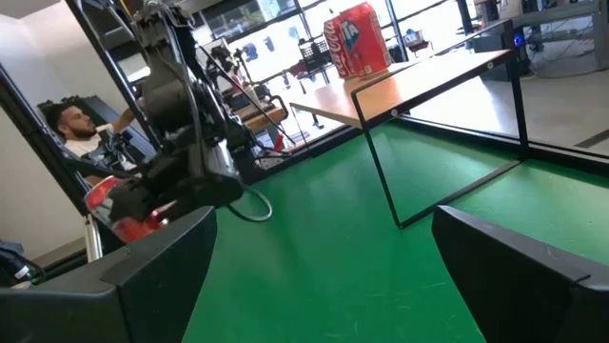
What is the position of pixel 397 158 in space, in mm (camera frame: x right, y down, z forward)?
(175, -26, 580)

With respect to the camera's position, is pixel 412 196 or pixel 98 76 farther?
pixel 98 76

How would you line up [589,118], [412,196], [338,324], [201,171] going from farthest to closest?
1. [589,118]
2. [412,196]
3. [201,171]
4. [338,324]

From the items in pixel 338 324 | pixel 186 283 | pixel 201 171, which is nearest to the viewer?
pixel 186 283

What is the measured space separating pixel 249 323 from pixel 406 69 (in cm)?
40.8

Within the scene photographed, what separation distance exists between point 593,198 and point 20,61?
386.0 centimetres

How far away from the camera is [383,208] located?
1.484ft

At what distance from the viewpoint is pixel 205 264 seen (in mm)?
97

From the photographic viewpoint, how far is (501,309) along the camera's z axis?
0.08m

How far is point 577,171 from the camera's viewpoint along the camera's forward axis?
0.36 meters

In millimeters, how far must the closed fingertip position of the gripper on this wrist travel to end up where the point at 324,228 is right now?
363

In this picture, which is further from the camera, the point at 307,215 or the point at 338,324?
the point at 307,215

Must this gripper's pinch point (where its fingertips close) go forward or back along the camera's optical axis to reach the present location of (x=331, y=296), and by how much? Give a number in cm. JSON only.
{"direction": "forward", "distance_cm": 22.8}

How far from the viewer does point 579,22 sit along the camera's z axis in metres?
2.66

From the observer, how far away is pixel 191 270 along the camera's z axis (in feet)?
0.29

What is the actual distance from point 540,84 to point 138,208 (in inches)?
140.08

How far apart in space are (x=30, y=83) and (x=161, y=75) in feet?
10.97

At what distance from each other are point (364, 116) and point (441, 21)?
3.63 meters

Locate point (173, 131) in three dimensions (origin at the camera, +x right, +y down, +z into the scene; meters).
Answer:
(-0.167, -0.053, 0.395)

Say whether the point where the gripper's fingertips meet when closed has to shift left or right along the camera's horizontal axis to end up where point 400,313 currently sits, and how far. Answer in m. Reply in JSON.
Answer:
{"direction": "right", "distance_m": 0.078}

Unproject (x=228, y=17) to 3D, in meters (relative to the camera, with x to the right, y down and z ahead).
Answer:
(-0.799, -1.637, 3.250)

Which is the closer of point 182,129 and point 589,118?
point 182,129

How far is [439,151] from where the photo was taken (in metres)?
0.54

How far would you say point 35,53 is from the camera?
2.79 metres

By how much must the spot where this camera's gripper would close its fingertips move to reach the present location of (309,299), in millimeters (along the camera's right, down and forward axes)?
(-5, 124, 238)

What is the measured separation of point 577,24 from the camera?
2.67 m
